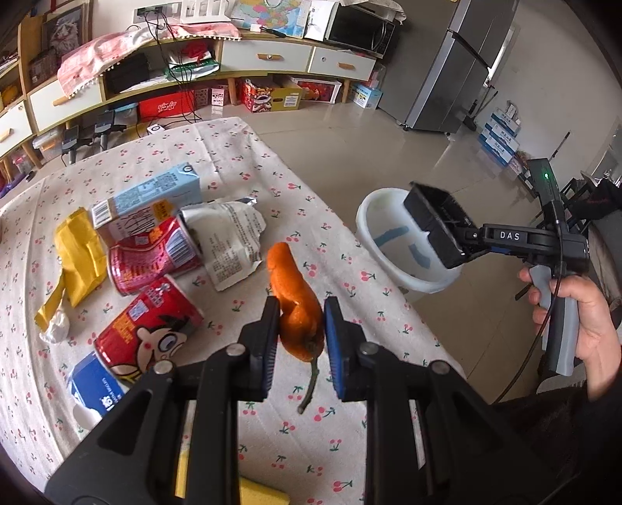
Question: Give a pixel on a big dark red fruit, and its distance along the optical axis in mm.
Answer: no big dark red fruit in this image

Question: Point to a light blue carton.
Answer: column 148, row 198

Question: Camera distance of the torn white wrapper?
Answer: 217 mm

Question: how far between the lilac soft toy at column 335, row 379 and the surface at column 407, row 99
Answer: no lilac soft toy in this image

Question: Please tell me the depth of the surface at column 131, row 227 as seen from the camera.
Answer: 190 mm

